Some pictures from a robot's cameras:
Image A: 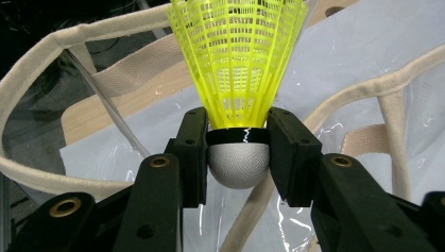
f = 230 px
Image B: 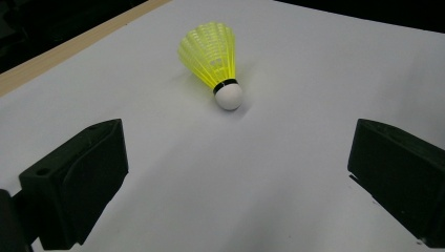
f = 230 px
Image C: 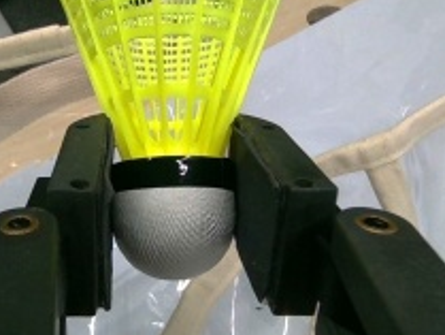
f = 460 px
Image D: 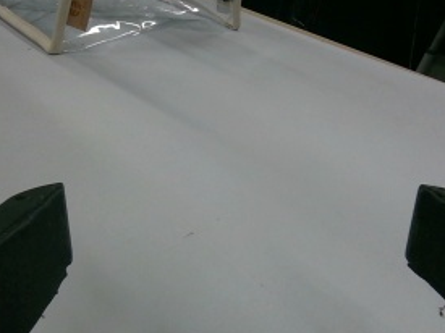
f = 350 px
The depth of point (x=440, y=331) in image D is 15.3 centimeters.
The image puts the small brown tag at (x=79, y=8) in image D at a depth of 30.9 centimeters.
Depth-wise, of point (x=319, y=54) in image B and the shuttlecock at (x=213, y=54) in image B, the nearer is the shuttlecock at (x=213, y=54) in image B.
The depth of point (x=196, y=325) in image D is 13.5 centimeters.
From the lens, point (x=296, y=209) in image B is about 16.5 centimeters away.
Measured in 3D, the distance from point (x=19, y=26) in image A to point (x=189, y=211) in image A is 153.1 centimeters.
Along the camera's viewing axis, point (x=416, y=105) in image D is 35.4 centimeters out.
